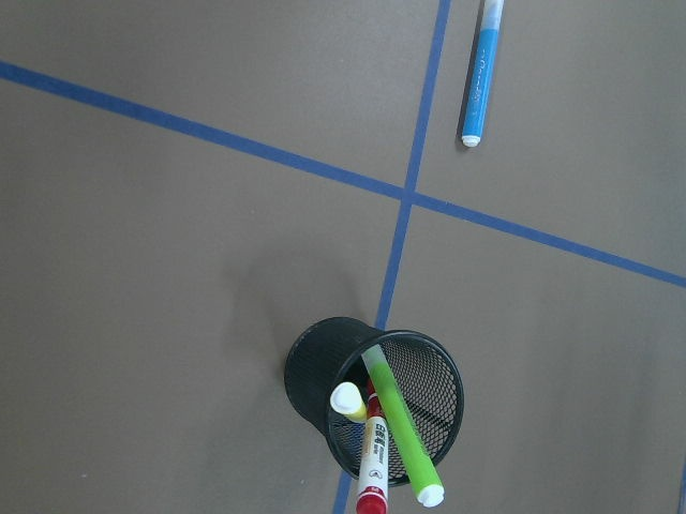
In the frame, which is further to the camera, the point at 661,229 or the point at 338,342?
the point at 661,229

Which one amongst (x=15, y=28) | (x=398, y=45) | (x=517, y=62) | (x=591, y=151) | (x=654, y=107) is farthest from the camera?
(x=654, y=107)

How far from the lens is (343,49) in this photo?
37.7cm

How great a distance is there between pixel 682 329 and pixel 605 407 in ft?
0.44

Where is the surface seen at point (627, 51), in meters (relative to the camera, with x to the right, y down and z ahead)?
(0.281, -0.205, 0.490)

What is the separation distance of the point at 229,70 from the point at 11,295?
20.1 cm

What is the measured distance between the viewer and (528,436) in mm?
451

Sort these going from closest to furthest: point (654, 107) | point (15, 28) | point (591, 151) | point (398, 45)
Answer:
point (15, 28) < point (398, 45) < point (591, 151) < point (654, 107)

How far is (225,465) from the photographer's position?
0.35m

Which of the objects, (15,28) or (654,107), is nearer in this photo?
(15,28)

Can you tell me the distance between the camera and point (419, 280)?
40.5cm

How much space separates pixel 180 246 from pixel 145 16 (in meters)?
0.15

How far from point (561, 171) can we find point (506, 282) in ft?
0.39

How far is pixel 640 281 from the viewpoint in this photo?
1.647ft

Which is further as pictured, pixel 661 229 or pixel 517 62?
pixel 661 229

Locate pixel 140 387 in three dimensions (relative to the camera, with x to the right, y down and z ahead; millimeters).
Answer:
(-133, 84, 327)

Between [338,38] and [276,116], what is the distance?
0.08m

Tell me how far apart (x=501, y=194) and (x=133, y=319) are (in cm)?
31.1

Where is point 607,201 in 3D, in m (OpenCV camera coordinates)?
(0.257, -0.056, 0.483)

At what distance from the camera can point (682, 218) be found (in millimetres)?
525

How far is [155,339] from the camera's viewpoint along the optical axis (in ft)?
1.08

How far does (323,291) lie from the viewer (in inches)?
14.71

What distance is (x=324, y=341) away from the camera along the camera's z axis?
0.33 m
